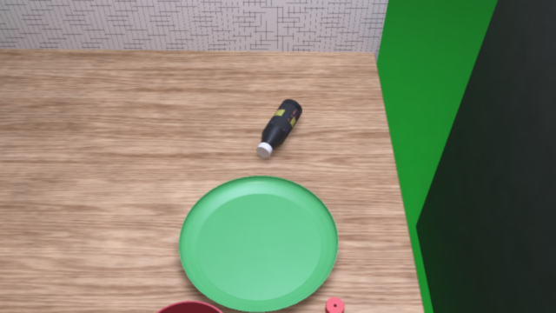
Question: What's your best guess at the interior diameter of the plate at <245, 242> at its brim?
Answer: about 0.28 meters

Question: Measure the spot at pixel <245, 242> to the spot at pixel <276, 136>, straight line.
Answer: about 0.24 meters

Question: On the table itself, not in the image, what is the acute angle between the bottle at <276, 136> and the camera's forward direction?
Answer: about 25 deg

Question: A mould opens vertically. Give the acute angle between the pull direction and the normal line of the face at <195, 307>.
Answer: about 85 deg

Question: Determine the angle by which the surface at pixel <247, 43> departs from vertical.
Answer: about 0 deg

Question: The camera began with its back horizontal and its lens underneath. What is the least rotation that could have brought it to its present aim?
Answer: about 42 deg

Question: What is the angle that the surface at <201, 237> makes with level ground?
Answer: about 2 deg

